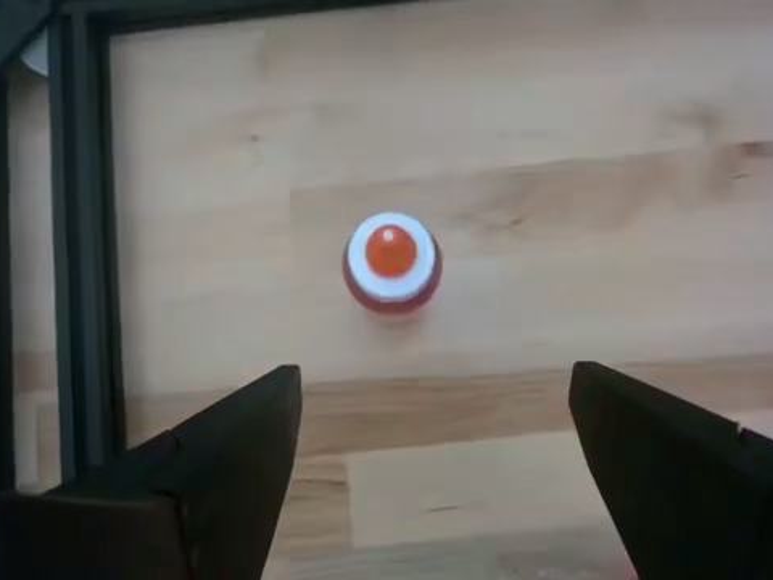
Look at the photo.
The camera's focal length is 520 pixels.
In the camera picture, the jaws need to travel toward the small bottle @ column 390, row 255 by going up.
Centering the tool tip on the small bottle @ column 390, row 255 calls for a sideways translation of 1.2 centimetres left.
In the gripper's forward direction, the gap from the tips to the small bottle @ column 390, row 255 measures 5.5 centimetres.
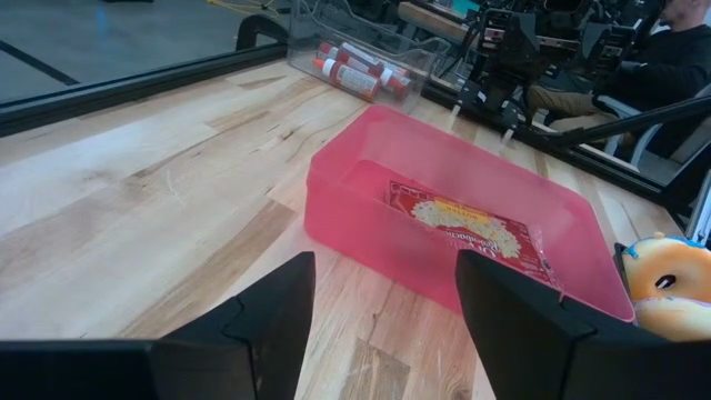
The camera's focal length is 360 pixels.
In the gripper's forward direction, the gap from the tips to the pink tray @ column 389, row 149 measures 32.5 centimetres.
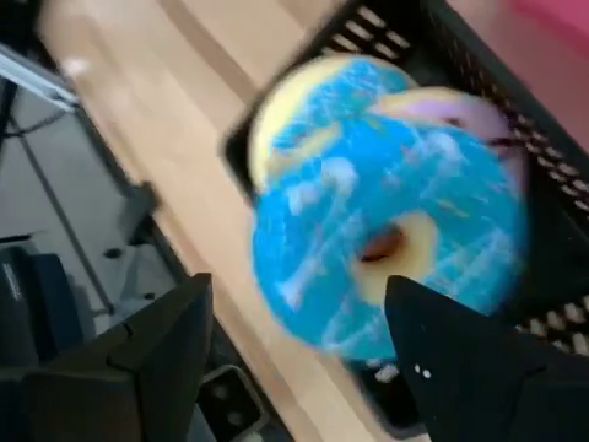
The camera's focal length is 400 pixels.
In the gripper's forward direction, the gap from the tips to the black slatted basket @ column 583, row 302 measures 3.7 centimetres.
